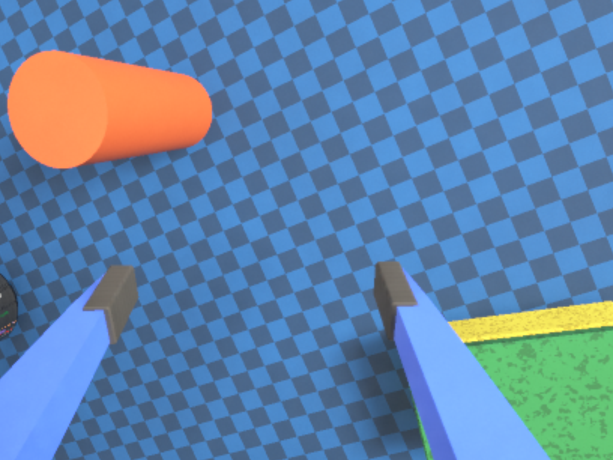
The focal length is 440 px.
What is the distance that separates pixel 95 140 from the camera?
0.475 feet

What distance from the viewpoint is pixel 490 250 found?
0.219m

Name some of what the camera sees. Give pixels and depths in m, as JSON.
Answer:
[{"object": "cylinder", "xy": [102, 110], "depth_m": 0.142}, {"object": "sponge", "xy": [574, 384], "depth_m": 0.199}]

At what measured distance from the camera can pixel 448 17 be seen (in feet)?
0.640

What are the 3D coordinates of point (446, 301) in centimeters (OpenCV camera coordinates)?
(7.0, 3.4, 23.0)

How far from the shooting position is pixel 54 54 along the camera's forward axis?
140 millimetres

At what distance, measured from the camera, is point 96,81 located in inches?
5.49

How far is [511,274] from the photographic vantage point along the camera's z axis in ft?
0.723

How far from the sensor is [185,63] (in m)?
0.222

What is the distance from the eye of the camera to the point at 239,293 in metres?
0.251
